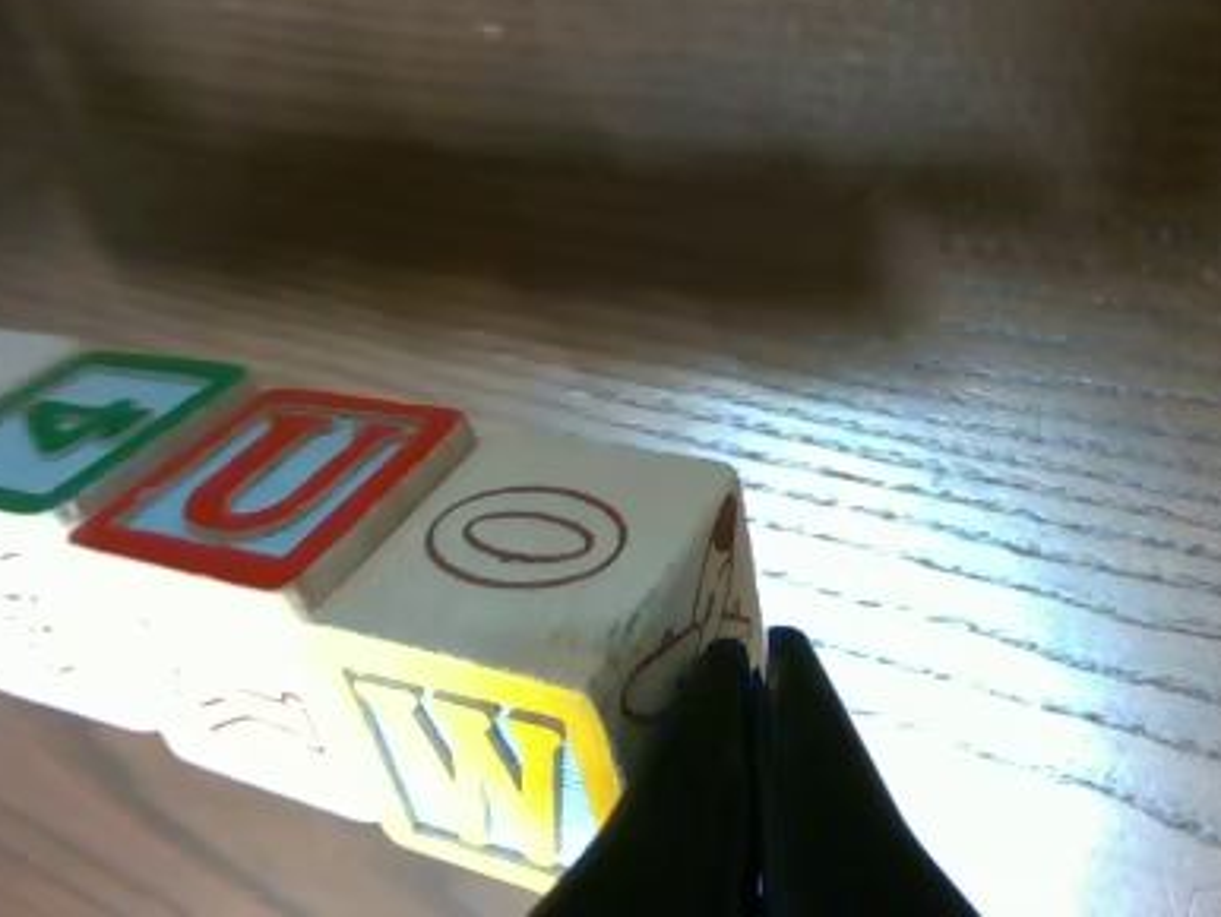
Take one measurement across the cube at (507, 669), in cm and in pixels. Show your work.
Actual size ≈ 4.3 cm
Endpoints: (386, 794), (712, 462)
Size in pixels = √((712 - 386)² + (794 - 462)²) = 465 px
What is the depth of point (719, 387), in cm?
15.6
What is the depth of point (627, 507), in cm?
9.9
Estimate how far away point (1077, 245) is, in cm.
13.4
